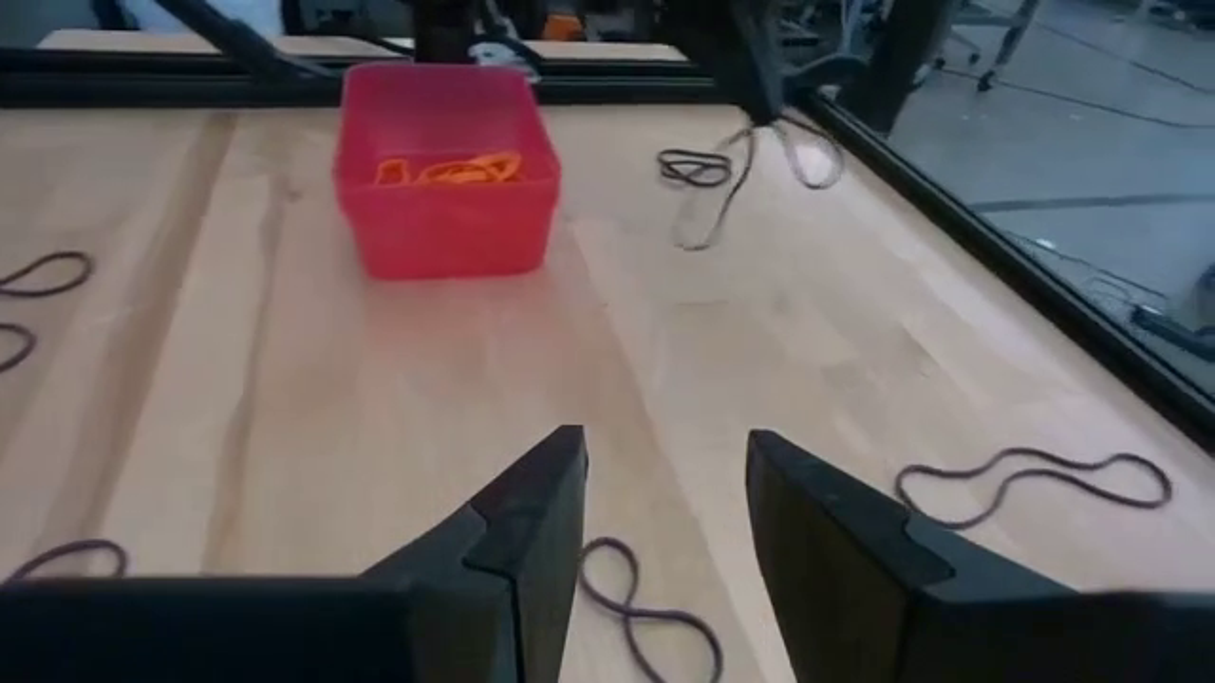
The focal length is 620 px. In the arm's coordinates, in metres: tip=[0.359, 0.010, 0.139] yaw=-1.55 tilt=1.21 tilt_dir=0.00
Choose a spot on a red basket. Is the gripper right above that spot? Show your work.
Red basket: at (431, 114)
Where the gripper would land: below the picture
Error right in the picture ≈ -0.144 m
Error up in the picture ≈ 0.398 m
Picture right, in the arm's axes = (cos(yaw), sin(yaw)) = (cos(-1.55), sin(-1.55)) = (0.021, -1.000)
Picture up, in the arm's axes = (-sin(yaw), cos(yaw)) = (1.000, 0.021)
Move = error right * picture right + error up * picture up = -0.144 * (0.021, -1.000) + 0.398 * (1.000, 0.021) = (0.395, 0.152) m
Goal = tip + move = (0.359, 0.010) + (0.395, 0.152) = (0.754, 0.162) m
Distance to move = sqrt(0.395^2 + 0.152^2) = 0.423 m
Lined up (within 0.02 m)? 0.423 >= 0.02, so no
